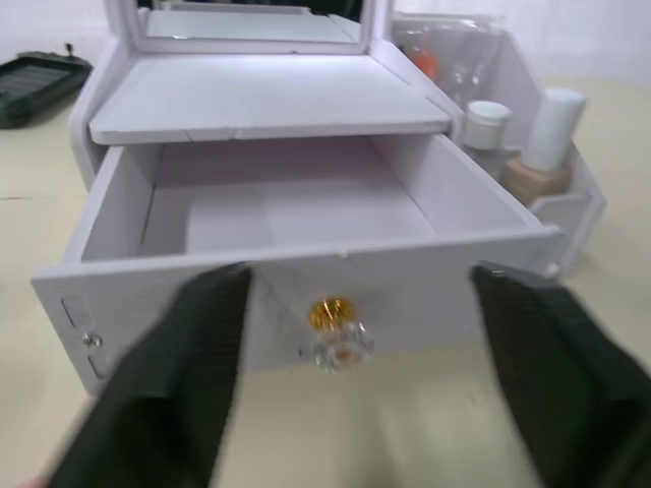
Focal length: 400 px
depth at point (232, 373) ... 8.1 cm
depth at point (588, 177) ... 25.1 cm
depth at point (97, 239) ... 12.8 cm
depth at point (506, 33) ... 31.0 cm
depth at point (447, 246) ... 11.1 cm
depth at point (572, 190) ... 26.1 cm
